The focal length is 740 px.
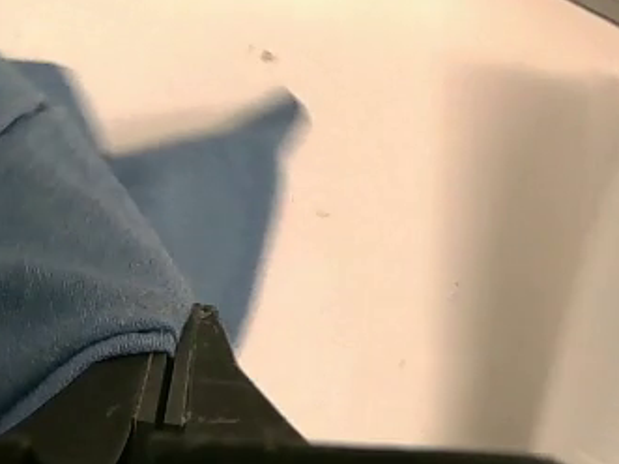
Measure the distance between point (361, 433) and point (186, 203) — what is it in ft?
0.804

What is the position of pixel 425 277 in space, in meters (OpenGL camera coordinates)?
(0.092, -0.037, -0.618)

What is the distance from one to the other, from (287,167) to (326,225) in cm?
5.6

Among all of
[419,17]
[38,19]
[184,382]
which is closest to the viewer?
[184,382]

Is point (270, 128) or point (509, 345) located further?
point (509, 345)

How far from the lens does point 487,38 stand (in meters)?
0.652

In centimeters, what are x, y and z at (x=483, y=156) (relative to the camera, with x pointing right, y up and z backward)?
(14.7, 6.5, -65.8)

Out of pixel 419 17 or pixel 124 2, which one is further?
pixel 419 17

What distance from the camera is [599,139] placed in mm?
784

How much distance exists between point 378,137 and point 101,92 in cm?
23.1

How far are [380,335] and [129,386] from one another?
503 mm

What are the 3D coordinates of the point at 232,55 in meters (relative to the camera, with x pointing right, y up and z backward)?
(-0.051, 0.116, -0.480)

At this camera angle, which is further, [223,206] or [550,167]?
[550,167]

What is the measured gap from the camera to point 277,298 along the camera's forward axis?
0.517 m

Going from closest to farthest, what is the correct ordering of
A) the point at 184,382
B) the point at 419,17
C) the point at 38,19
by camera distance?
the point at 184,382
the point at 38,19
the point at 419,17

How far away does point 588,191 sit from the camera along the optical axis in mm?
775

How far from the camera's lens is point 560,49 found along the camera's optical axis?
28.78 inches

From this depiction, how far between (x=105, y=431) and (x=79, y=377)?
0.019 metres

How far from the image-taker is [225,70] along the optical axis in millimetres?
476

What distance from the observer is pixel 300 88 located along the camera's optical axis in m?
0.520

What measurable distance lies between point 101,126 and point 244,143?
102 mm

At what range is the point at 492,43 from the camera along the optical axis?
2.161ft

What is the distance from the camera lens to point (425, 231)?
0.615 metres
